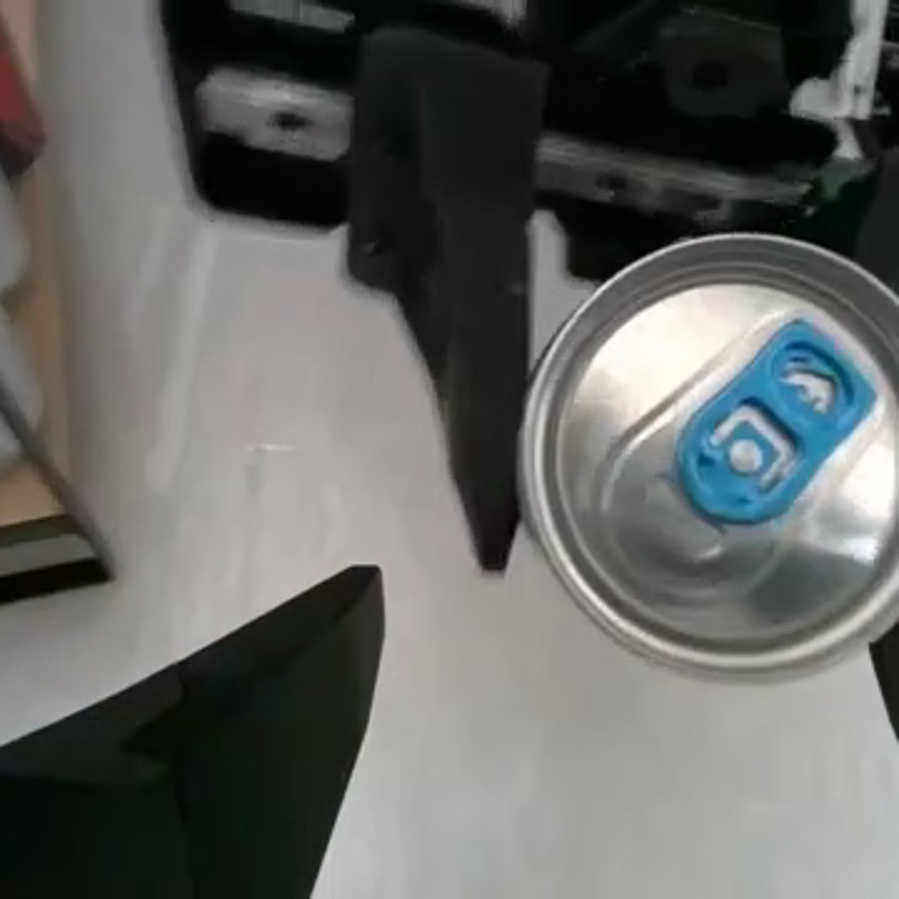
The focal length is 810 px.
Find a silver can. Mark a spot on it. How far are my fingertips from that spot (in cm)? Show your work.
Where the fingertips would meet: at (616, 599), depth: about 11.0 cm
Silver can: at (737, 465), depth: about 9.4 cm
Ahead = object depth - fingertip depth = 9.4 - 11.0 = -1.6 cm
Right of the fingertips: about 1.3 cm
Down from the fingertips: about -1.8 cm
Distance = sqrt(ahead^2 + right^2 + down^2) = sqrt((-1.6)^2 + 1.3^2 + (-1.8)^2) = 2.7 cm
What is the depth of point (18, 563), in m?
0.259
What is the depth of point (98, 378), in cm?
32.7
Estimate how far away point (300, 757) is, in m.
0.080
